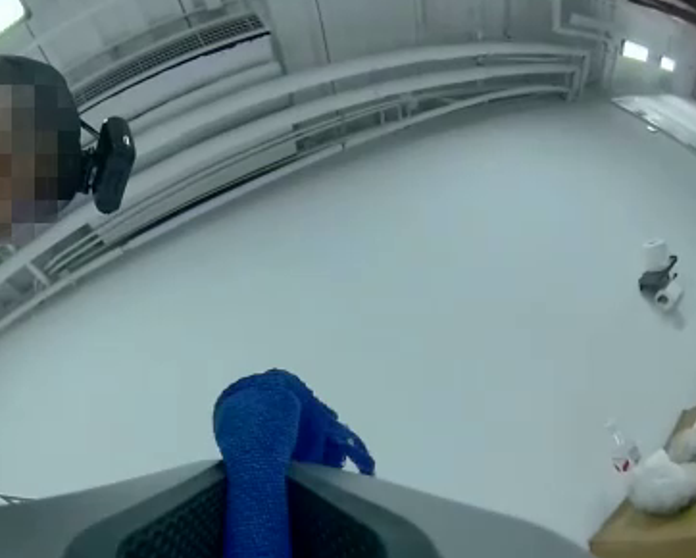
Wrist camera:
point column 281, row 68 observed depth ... 1.37 m.
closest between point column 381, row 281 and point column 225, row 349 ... Point column 225, row 349.
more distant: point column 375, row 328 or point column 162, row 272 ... Point column 162, row 272.
